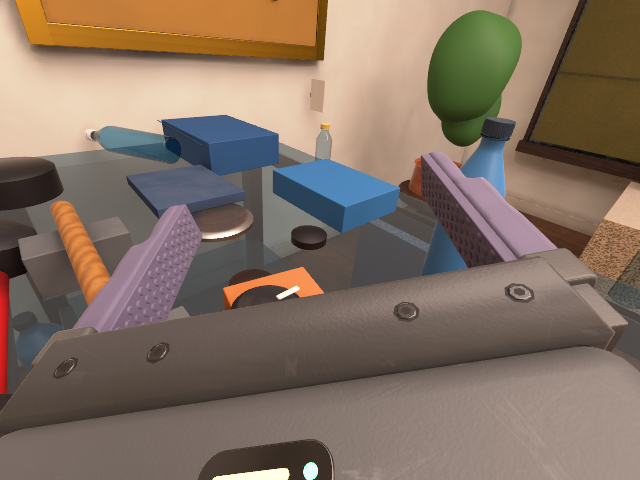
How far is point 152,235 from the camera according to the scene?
0.131 metres

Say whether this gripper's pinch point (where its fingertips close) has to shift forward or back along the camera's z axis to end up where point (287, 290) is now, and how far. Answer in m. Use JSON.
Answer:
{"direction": "forward", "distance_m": 0.159}

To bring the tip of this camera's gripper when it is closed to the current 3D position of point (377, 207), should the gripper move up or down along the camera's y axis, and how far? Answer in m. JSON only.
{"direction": "up", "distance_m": 0.050}

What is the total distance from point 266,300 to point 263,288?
0.018m

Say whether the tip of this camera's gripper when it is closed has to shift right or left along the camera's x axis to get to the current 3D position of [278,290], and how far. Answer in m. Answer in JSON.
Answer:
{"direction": "left", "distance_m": 0.034}

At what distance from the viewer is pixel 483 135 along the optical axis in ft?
1.179

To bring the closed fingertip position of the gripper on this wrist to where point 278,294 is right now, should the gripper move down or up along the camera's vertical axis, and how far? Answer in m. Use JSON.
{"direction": "down", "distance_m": 0.074}

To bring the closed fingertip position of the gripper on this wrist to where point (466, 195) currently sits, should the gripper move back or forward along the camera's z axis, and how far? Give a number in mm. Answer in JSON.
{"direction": "back", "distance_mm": 44}

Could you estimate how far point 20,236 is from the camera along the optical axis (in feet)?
1.424

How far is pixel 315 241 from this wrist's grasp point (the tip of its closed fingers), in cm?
41.6

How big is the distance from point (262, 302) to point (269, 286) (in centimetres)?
2.4

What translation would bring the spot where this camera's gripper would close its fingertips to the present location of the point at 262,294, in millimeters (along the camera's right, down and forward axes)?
(-49, 73, 156)

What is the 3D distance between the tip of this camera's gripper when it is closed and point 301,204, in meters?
0.551

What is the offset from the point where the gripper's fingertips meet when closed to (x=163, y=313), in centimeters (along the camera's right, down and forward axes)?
(-5.1, 4.8, -3.4)

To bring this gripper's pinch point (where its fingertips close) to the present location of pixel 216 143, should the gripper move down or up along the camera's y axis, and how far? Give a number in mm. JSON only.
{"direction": "up", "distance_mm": 225}

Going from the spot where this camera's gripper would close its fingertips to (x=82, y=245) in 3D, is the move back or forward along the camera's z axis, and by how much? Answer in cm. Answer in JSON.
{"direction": "forward", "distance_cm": 22.1}

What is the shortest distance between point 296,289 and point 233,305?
6.2 centimetres

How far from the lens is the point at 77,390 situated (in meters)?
0.061

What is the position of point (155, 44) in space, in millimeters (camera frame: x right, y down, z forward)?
(-499, -593, 952)

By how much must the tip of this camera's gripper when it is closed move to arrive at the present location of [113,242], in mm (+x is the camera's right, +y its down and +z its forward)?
(-287, 24, 296)
